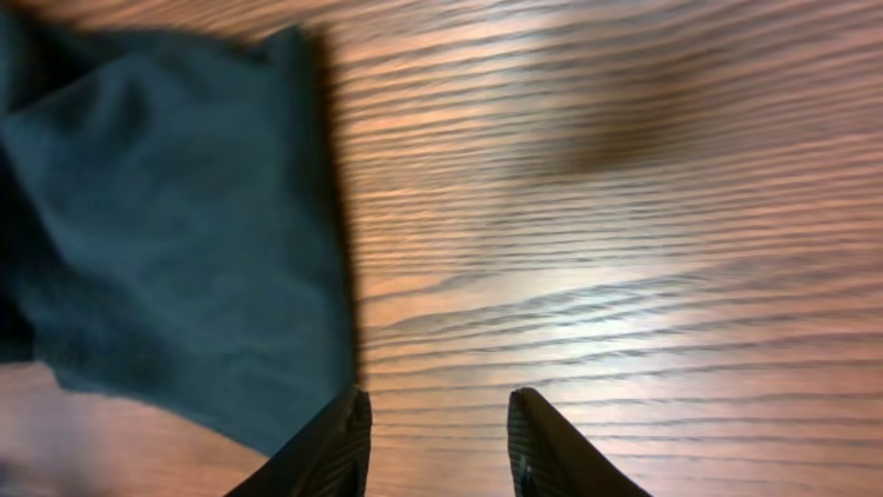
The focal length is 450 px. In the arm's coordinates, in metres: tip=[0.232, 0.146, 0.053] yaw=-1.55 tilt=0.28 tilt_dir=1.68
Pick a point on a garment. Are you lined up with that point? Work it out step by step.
Garment: pixel (175, 298)
Where the gripper would land: (491, 269)
Gap right in the image ≈ -0.142 m
Gap up in the image ≈ -0.037 m
Image right, in the arm's axes = (cos(yaw), sin(yaw)) = (cos(-1.55), sin(-1.55)) = (0.021, -1.000)
Image up, in the arm's axes = (-sin(yaw), cos(yaw)) = (1.000, 0.021)
Move = gap right · image right + gap up · image up = -0.142 · (0.021, -1.000) + (-0.037) · (1.000, 0.021) = (-0.040, 0.141) m
New position = tip + move = (0.232, 0.146) + (-0.040, 0.141) = (0.192, 0.287) m
Distance to move = √((-0.040)² + 0.141²) = 0.147 m
Lined up (within 0.02 m)? 0.147 ≥ 0.02, so no
